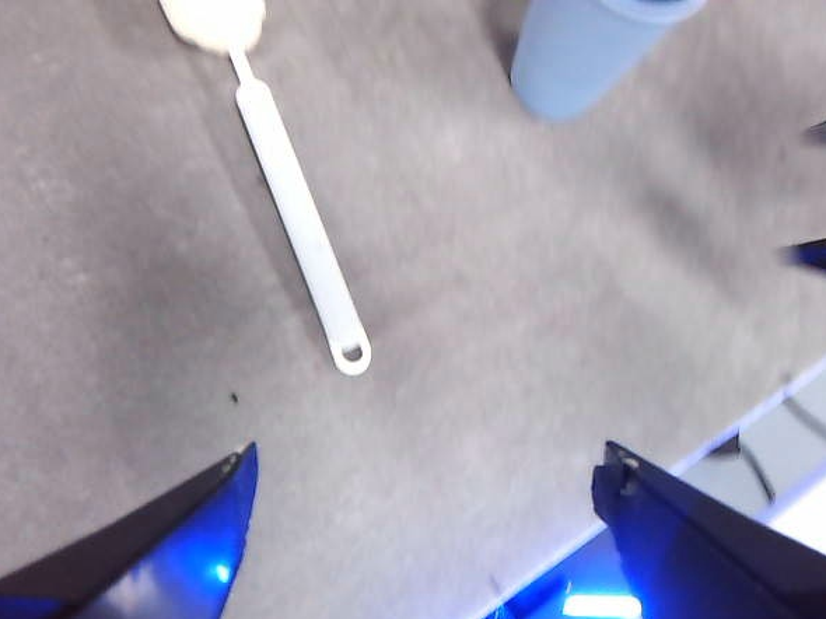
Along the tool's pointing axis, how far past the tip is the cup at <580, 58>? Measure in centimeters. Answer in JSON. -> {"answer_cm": 26.4}
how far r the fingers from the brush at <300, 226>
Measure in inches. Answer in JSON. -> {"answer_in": 8.8}
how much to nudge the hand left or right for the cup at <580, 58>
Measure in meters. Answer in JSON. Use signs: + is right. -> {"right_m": 0.082}
